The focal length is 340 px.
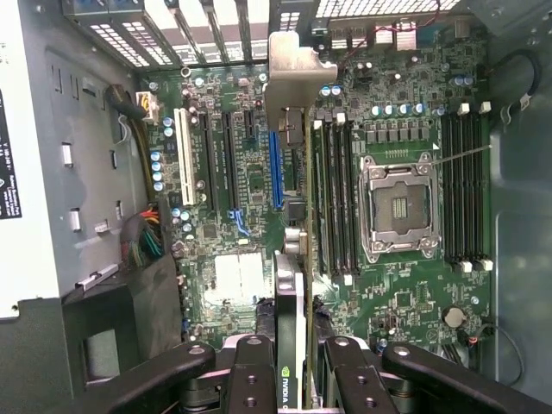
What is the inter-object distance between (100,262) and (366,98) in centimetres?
26.1

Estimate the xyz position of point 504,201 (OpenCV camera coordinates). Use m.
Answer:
(0.214, -0.009, 0.312)

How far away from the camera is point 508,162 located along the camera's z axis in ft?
1.002

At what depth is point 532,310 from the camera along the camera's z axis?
289mm

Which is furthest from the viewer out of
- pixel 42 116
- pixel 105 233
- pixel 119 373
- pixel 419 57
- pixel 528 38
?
pixel 419 57

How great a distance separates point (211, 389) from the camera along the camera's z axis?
0.306 feet

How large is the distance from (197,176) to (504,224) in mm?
291

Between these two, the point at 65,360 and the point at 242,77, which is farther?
the point at 242,77

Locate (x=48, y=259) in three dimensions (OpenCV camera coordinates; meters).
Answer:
(-0.118, 0.025, 0.176)

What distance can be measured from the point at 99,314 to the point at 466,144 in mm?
331

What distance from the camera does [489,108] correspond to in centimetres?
30.2

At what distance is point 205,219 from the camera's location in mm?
321

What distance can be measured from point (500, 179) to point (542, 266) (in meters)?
0.086

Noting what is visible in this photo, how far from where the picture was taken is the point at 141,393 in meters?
0.079

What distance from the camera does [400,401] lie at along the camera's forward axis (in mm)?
94

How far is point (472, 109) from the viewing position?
306mm

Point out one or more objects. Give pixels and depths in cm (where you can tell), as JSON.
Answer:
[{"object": "motherboard", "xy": [233, 172], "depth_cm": 31.6}, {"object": "bare CPU socket", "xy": [397, 207], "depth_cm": 32.4}, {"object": "gpu", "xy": [302, 259]}]
